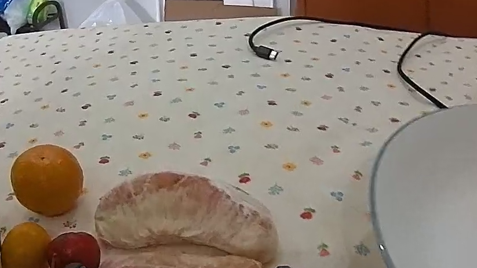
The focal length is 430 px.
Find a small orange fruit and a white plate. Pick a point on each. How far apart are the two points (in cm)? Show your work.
Small orange fruit: at (45, 171), depth ≈ 21.5 cm
White plate: at (444, 174), depth ≈ 19.5 cm
Offset in the image plane ≈ 20.6 cm
Depth offset = 21.5 - 19.5 = 2.0 cm
Distance = sqrt(offset in the image plane^2 + depth offset^2) = sqrt(20.6^2 + 2.0^2) = 20.7 cm
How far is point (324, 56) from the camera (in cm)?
37.3
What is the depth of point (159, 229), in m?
0.20
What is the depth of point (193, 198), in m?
0.21
